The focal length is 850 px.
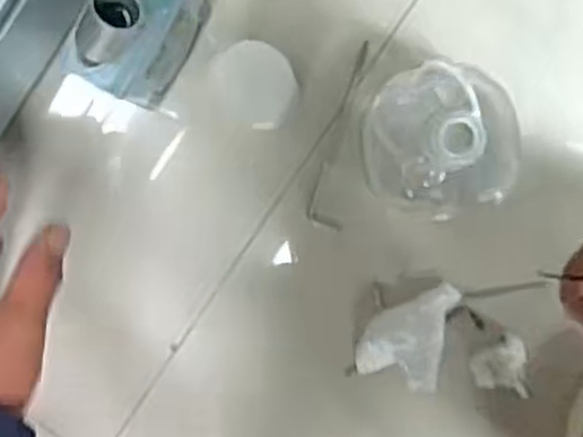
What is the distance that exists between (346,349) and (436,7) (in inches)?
13.38

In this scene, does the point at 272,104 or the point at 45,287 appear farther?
the point at 272,104

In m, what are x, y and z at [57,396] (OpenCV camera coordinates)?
(-0.246, 0.187, 0.876)

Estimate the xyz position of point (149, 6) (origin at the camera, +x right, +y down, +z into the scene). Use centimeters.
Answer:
(-11.1, -16.7, 65.9)

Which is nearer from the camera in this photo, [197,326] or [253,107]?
[253,107]

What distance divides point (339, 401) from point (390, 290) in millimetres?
121

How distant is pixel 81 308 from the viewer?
877 mm

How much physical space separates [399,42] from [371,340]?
28.6cm

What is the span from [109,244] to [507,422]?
431 mm

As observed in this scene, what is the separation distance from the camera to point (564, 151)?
837 millimetres

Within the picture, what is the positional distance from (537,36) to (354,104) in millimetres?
186

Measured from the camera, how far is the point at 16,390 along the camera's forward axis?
1.359 ft

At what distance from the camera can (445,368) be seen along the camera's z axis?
0.84 meters

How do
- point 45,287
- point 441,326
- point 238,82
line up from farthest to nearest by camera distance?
point 441,326, point 238,82, point 45,287

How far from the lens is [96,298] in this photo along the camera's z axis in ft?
2.89

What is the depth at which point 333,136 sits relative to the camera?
0.81 m

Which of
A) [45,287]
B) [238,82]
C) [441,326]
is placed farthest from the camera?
[441,326]

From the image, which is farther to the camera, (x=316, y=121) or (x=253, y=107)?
(x=316, y=121)

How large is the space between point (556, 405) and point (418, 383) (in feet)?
0.44

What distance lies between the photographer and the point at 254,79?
0.73 m

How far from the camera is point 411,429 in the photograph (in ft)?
2.81

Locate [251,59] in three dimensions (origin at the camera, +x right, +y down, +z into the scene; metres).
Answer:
(-0.035, -0.136, 0.724)

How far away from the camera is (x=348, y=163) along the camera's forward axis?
2.666ft
